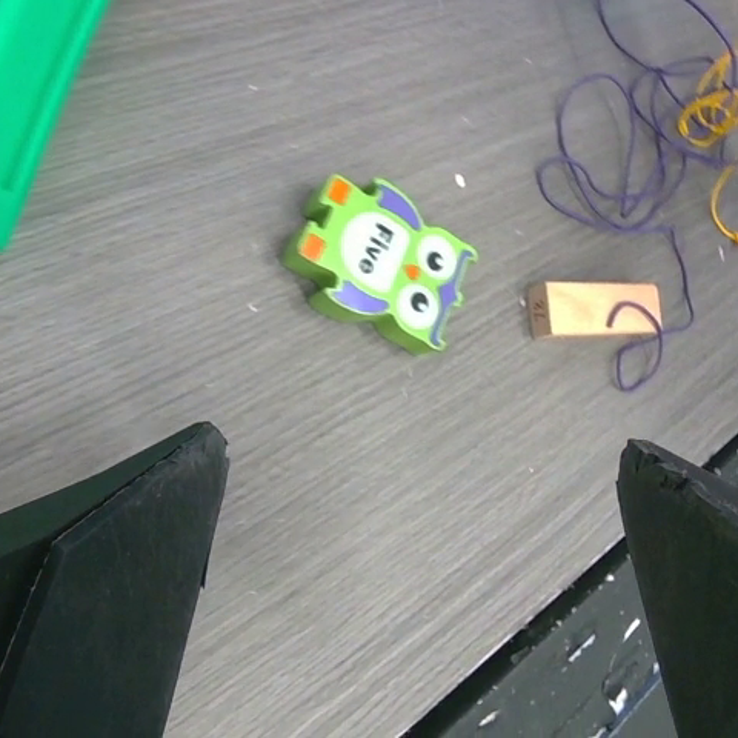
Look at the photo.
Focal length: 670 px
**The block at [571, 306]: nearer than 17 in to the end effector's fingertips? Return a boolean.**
true

